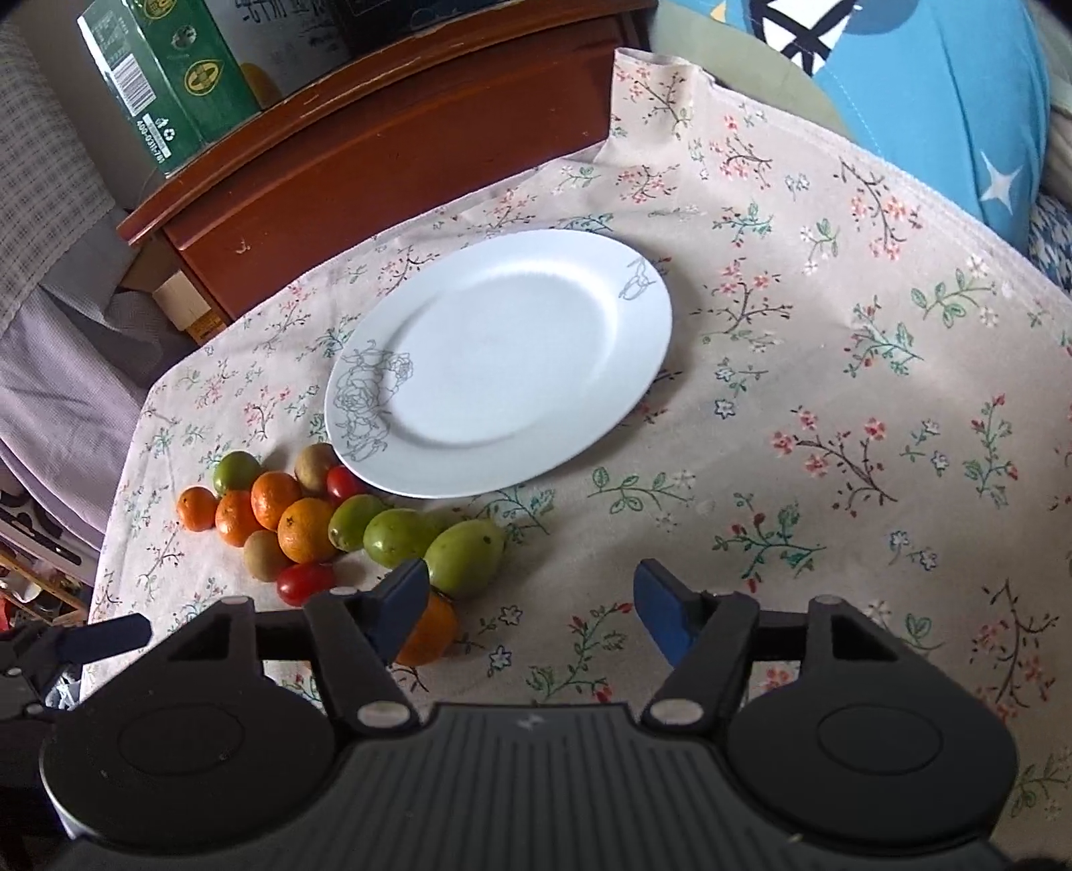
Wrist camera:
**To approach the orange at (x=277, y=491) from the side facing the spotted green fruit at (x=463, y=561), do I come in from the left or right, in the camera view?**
Right.

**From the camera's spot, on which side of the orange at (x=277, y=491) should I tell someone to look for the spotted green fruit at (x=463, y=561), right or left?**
Right.

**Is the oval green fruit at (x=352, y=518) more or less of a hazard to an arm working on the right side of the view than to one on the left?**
Less.

